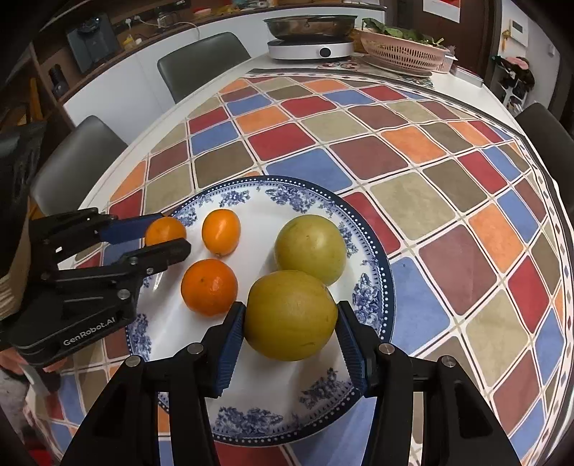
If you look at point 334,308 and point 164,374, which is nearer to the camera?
point 164,374

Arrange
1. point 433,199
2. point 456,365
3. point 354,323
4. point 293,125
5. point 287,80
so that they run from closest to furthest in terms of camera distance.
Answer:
point 456,365 → point 354,323 → point 433,199 → point 293,125 → point 287,80

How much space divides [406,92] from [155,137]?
49.0cm

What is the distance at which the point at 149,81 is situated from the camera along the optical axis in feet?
2.031

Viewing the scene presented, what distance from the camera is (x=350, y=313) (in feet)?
0.331

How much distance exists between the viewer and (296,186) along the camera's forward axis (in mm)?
188

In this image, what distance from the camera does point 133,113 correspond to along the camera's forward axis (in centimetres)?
64.3

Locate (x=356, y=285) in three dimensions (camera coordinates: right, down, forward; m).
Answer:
(0.045, 0.026, 0.145)

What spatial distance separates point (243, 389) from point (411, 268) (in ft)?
0.494

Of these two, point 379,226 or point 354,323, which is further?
point 379,226

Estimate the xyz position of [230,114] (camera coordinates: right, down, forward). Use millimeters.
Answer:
(-100, -221, 311)

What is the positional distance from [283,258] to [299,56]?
0.556m

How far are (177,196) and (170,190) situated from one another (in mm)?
20

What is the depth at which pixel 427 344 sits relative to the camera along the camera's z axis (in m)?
0.125

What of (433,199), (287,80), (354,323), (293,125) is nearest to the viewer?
(354,323)

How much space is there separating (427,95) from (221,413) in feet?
1.842

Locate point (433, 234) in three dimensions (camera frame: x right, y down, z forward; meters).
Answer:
(0.125, -0.011, 0.164)

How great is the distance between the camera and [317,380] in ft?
0.390

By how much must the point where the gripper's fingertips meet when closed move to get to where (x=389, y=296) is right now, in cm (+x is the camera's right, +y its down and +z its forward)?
(6.4, -0.4, 0.3)

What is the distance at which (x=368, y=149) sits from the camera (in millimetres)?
224

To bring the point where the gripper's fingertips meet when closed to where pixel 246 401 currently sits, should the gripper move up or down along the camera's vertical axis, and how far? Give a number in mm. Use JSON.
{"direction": "down", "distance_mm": 65}

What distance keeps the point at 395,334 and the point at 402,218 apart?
0.325 feet

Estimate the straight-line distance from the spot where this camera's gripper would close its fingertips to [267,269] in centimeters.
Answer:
4.5

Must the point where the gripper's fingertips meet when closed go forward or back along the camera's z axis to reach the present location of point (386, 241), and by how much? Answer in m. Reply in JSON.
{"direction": "forward", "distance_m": 0.038}

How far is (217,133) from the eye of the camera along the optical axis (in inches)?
11.13

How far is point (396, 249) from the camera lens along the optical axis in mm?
163

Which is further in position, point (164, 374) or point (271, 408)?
point (271, 408)
